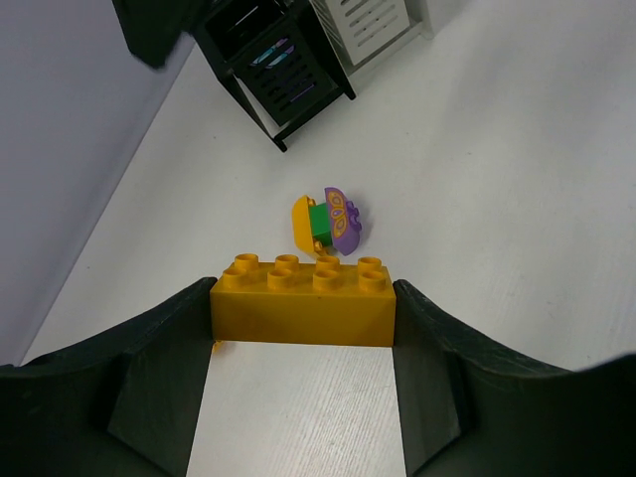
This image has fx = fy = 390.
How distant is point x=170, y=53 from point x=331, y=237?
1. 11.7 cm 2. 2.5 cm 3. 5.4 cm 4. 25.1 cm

4.

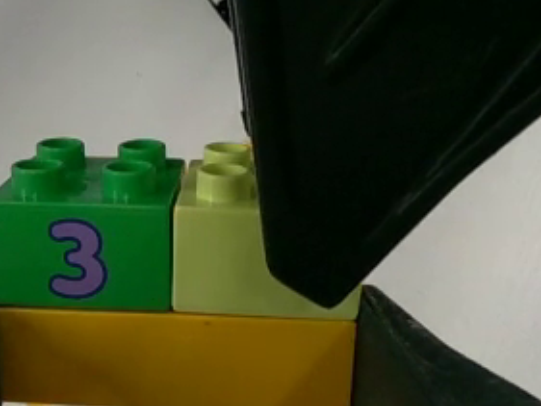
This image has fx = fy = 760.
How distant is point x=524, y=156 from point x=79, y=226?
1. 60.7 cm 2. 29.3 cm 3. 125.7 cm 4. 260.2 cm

2.

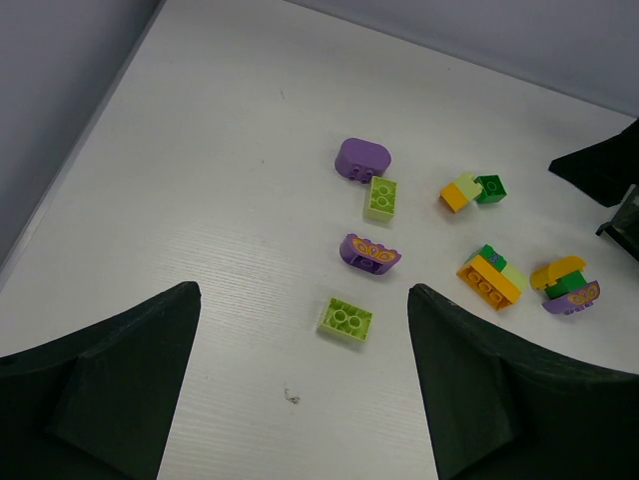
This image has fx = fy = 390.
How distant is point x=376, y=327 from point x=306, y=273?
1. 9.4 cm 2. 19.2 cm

1.

